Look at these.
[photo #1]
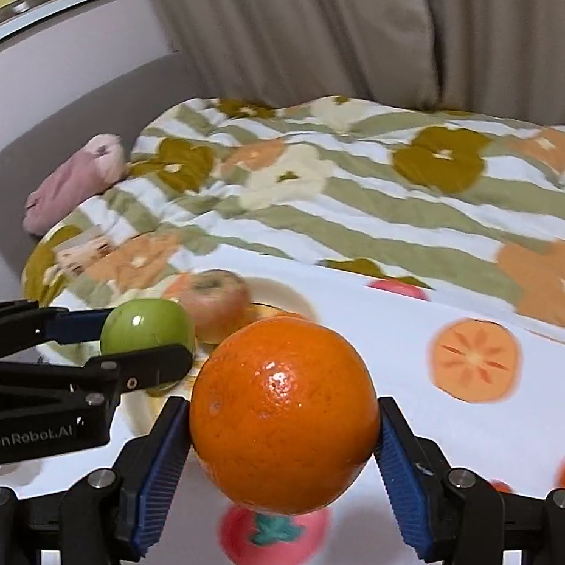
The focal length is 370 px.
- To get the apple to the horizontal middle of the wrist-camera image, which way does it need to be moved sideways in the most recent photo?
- right
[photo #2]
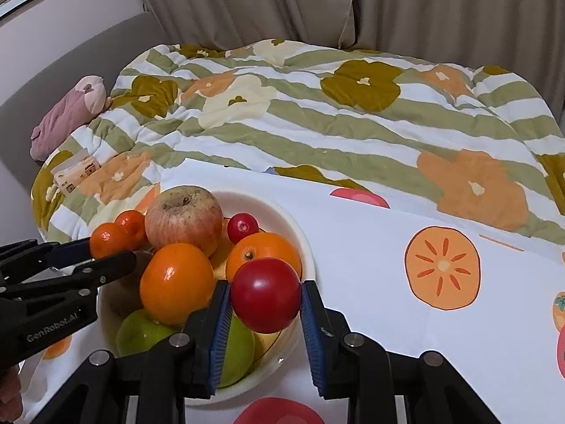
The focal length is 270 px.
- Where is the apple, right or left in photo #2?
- left
